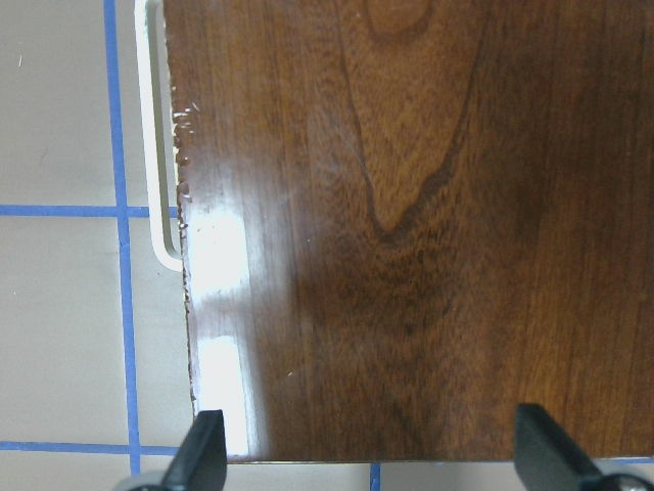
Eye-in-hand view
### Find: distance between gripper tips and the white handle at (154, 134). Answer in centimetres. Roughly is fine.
21

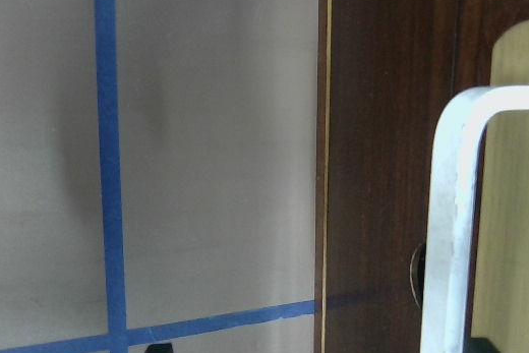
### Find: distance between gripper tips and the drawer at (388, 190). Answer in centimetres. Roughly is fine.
10

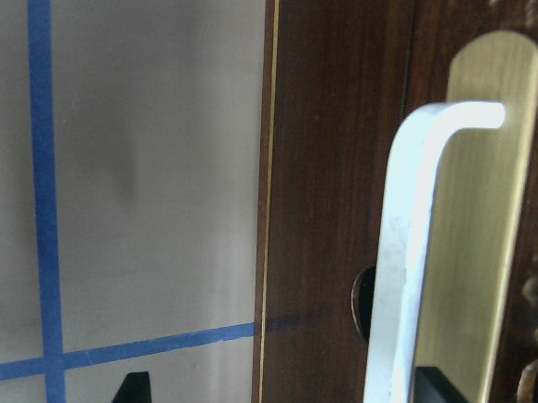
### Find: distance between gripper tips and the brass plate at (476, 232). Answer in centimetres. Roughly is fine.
9

